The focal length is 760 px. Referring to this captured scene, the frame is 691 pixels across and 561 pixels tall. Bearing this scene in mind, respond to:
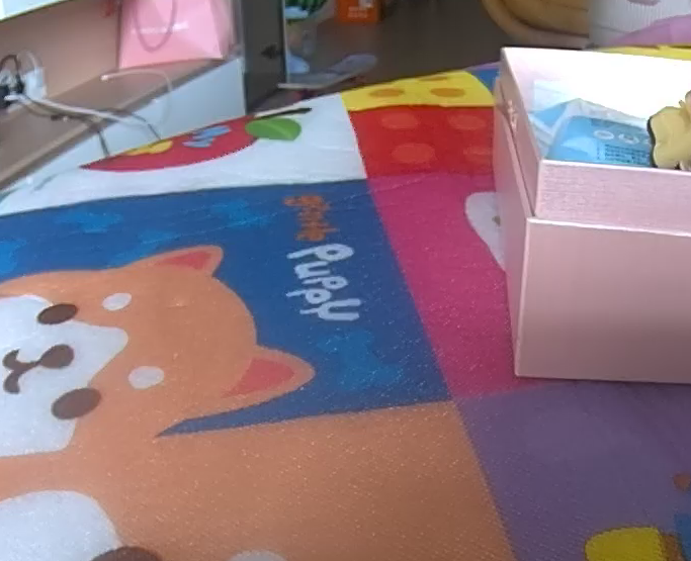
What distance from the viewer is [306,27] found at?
3089 millimetres

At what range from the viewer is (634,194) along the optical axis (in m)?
0.19

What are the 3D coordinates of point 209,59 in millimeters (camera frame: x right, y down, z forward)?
(-414, -678, 2209)

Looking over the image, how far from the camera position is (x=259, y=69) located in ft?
8.32

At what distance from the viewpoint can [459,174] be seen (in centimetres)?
37.8

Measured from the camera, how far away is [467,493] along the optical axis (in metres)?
0.18

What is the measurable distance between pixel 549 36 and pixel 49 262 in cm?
174.2

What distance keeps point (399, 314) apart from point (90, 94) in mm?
1832

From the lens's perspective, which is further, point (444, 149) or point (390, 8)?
point (390, 8)

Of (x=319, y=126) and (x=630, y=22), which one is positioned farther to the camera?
(x=630, y=22)

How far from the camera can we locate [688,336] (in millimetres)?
203

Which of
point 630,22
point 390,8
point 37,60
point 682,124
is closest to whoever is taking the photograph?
point 682,124

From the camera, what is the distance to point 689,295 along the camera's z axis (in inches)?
7.79

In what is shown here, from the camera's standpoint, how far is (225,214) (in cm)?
34.8

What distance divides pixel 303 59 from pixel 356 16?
1334 mm

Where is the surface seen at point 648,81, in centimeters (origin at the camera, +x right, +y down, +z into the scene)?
(14.0, -10.1, 33.5)

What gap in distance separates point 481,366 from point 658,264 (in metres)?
0.06

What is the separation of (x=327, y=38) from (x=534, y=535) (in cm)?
360.9

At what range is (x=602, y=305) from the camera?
0.20m

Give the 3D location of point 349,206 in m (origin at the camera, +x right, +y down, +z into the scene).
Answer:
(0.002, -0.034, 0.348)

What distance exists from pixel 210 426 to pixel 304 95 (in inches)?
98.08

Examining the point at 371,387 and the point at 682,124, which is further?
the point at 682,124

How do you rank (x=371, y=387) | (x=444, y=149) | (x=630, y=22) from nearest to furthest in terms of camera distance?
(x=371, y=387) → (x=444, y=149) → (x=630, y=22)
